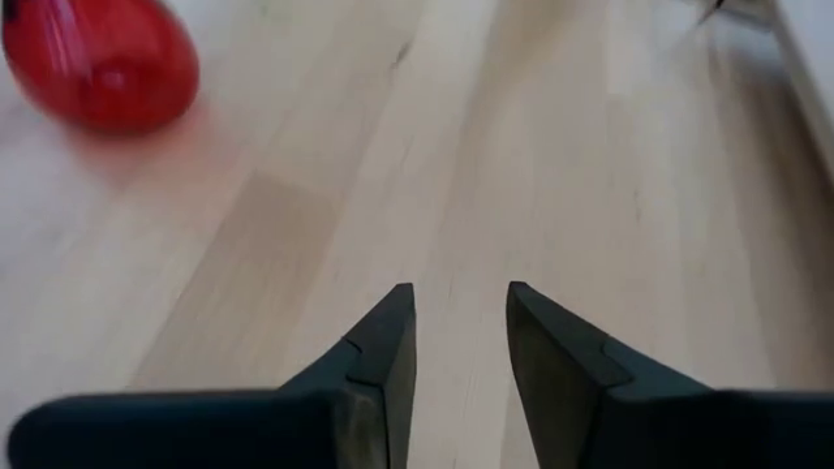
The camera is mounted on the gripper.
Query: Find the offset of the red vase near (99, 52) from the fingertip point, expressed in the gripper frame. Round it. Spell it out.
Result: left by fourteen centimetres, up by seven centimetres and forward by nine centimetres
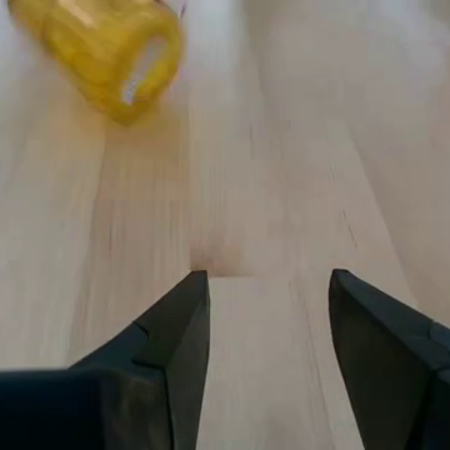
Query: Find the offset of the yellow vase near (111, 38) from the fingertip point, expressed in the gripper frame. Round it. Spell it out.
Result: left by seven centimetres, up by seven centimetres and forward by thirteen centimetres
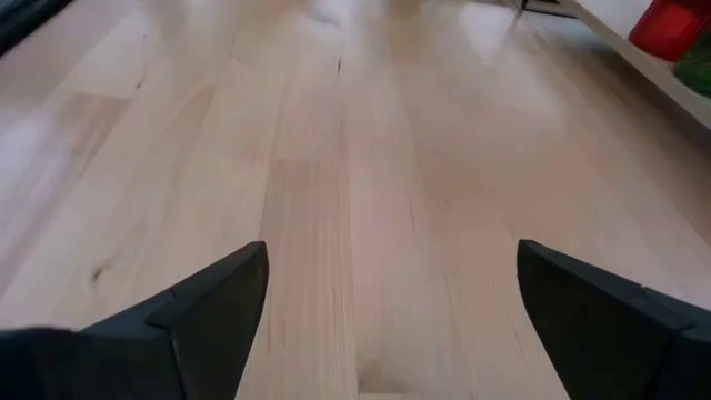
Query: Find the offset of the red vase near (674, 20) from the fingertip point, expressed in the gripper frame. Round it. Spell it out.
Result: right by twenty-seven centimetres, up by nine centimetres and forward by twenty-five centimetres
